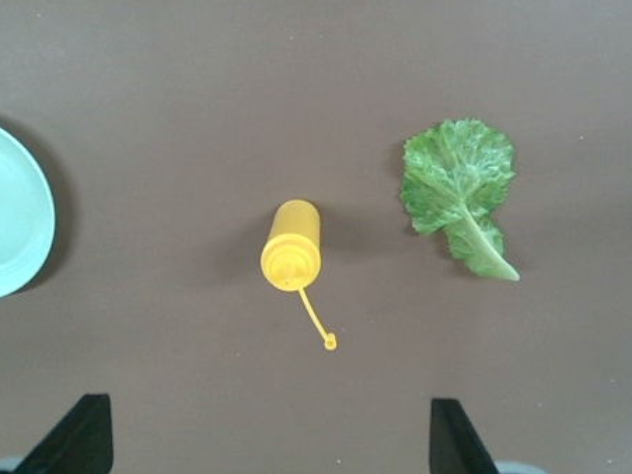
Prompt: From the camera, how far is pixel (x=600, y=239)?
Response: 56.7 cm.

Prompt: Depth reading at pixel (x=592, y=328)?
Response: 59.8 cm.

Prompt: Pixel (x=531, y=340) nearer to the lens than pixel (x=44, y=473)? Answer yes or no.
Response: No.

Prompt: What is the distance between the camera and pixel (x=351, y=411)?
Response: 63.2 cm.

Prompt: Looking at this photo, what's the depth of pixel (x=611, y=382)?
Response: 61.7 cm.

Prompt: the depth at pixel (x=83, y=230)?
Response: 57.0 cm.

